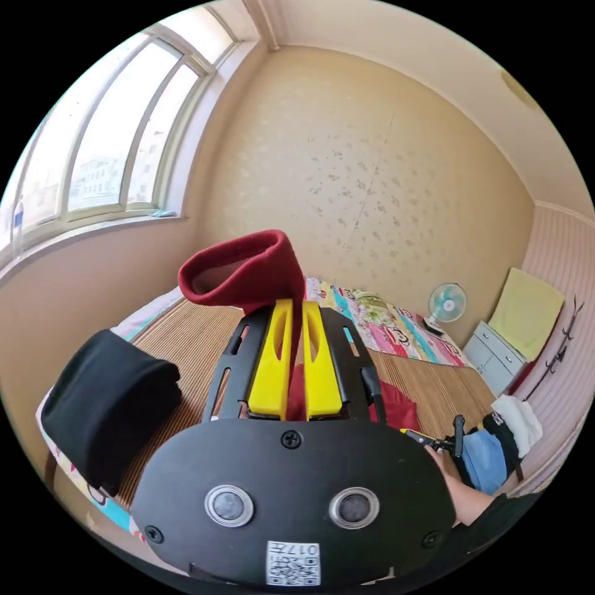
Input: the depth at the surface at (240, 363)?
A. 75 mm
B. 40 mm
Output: A.
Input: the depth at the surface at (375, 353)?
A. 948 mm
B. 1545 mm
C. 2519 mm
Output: A.
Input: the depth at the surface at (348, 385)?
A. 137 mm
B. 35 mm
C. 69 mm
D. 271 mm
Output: C.
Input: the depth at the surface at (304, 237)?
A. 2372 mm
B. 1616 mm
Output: B.
